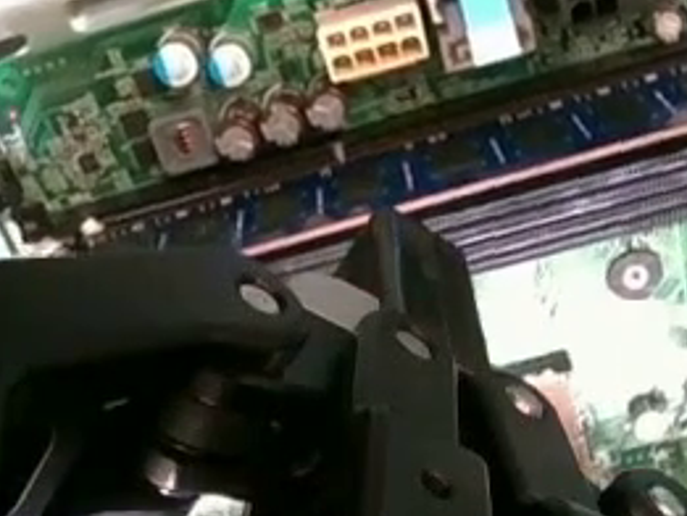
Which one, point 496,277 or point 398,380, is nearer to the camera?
point 398,380

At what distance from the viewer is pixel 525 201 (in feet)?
0.68

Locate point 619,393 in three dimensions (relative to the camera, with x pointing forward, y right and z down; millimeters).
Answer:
(235, 63, 31)

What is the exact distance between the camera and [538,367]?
0.23 m

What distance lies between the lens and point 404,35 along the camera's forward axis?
18.4 cm

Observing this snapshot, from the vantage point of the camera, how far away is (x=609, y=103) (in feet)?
0.60

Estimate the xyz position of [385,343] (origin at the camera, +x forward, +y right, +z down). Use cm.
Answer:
(11.9, 0.5, 1.0)

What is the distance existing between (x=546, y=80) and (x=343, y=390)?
106 mm

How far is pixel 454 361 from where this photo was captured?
124 millimetres

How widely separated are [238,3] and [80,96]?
1.41 inches

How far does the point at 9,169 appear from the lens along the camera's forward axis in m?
0.21

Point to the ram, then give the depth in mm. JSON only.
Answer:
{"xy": [580, 140], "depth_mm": 175}

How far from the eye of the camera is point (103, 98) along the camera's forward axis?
0.663 ft

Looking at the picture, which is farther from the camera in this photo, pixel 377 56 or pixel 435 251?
pixel 377 56

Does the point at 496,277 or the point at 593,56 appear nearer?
the point at 593,56

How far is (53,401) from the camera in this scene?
0.296 ft

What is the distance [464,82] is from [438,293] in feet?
0.23

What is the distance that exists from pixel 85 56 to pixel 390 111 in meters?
0.06
